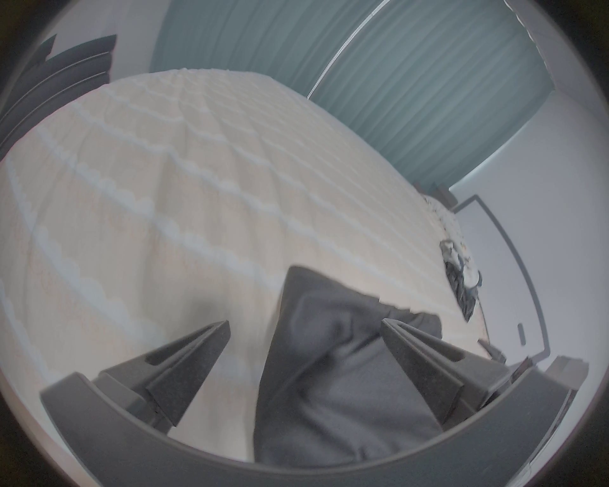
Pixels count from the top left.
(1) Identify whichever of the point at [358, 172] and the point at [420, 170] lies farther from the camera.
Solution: The point at [420, 170]
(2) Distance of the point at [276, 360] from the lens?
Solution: 10.8cm
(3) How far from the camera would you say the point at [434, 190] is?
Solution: 150.6cm
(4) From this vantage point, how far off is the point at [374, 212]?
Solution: 35.5cm
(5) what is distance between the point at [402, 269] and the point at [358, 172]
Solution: 30.0cm
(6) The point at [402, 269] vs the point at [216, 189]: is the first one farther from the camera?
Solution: Yes
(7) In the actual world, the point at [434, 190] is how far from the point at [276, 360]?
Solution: 215.9cm
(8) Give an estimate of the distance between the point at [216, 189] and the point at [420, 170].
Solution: 190.2cm
